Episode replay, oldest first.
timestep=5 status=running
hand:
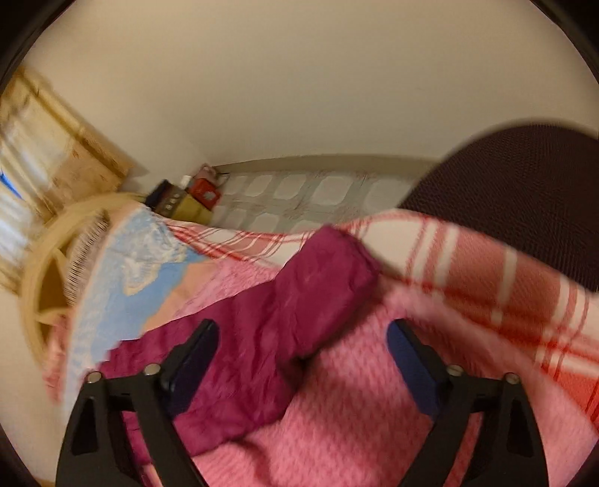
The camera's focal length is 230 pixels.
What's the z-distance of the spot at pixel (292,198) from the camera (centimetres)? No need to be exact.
The depth of the spot at pixel (292,198) is 119 cm.

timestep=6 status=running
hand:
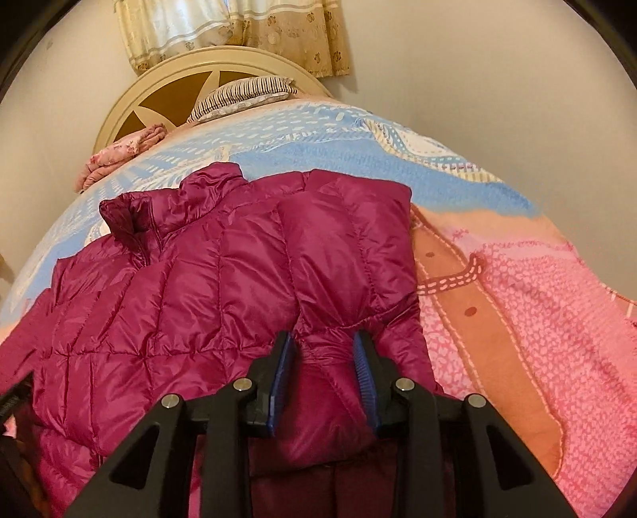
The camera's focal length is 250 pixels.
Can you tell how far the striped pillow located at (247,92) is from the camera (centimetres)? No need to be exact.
Measured from the camera, the striped pillow located at (247,92) is 96 cm away.

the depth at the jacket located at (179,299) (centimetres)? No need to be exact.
Seen from the camera, the jacket located at (179,299) lies at a depth of 14 cm.

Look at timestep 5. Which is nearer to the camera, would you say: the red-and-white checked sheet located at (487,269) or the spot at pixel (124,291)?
Of the red-and-white checked sheet located at (487,269) and the spot at pixel (124,291), the shallower in depth is the red-and-white checked sheet located at (487,269).

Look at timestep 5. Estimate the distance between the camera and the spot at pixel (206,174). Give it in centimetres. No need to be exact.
The distance from the camera to the spot at pixel (206,174) is 157 cm.

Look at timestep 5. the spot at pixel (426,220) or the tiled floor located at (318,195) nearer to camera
Looking at the spot at pixel (426,220) and the tiled floor located at (318,195), the camera sits closer to the spot at pixel (426,220).

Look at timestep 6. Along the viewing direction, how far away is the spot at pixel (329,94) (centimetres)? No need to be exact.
The spot at pixel (329,94) sits 124 cm from the camera.

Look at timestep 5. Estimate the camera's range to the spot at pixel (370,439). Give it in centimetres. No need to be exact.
The spot at pixel (370,439) has a depth from the camera of 9 cm.

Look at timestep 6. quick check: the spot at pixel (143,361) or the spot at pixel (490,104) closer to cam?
Weighing the spot at pixel (143,361) against the spot at pixel (490,104) for camera distance, the nearer is the spot at pixel (143,361).

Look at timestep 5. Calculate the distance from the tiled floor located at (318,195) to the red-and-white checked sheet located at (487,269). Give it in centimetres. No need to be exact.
The tiled floor located at (318,195) and the red-and-white checked sheet located at (487,269) are 105 cm apart.

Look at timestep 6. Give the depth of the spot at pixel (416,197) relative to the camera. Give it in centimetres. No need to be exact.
The depth of the spot at pixel (416,197) is 22 cm.

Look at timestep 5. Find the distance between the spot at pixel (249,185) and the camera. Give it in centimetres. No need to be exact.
From the lens, the spot at pixel (249,185) is about 147 cm away.

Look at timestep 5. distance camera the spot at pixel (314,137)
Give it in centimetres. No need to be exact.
From the lens, the spot at pixel (314,137) is about 102 cm away.

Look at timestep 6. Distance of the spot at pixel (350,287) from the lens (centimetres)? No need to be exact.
Looking through the camera, the spot at pixel (350,287) is about 12 cm away.

